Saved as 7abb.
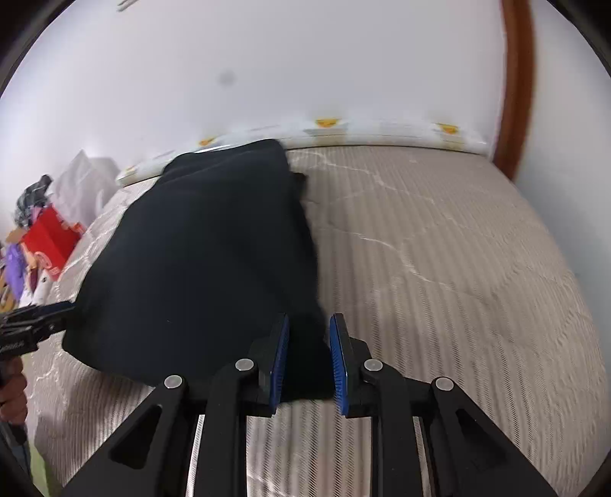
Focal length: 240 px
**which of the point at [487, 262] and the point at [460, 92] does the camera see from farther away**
point at [460, 92]

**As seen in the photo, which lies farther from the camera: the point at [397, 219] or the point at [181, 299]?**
point at [397, 219]

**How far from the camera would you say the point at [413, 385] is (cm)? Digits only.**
7.1

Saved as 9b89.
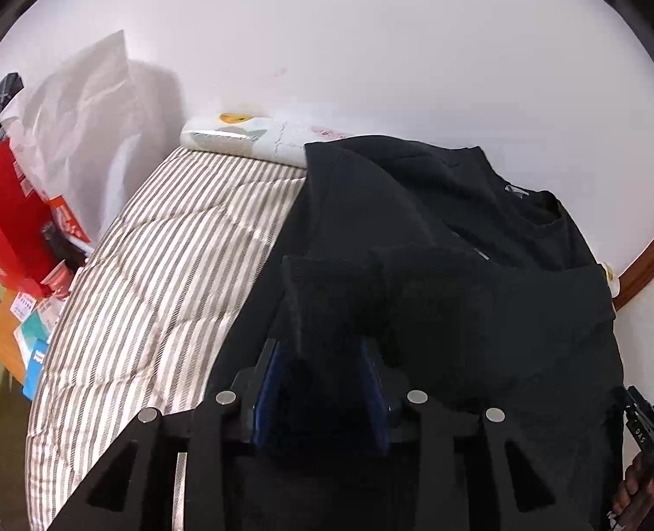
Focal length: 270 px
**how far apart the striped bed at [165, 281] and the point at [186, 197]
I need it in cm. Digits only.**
9.2

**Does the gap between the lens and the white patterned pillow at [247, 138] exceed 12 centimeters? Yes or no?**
yes

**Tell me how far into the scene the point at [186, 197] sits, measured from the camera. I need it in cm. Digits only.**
21.8

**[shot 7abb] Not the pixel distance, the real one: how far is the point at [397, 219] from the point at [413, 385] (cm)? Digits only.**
20.8

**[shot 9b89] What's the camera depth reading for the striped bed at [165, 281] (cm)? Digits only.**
16.7

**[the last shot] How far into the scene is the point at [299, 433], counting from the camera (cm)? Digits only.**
10.8

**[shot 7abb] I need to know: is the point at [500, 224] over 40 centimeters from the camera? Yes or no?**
no

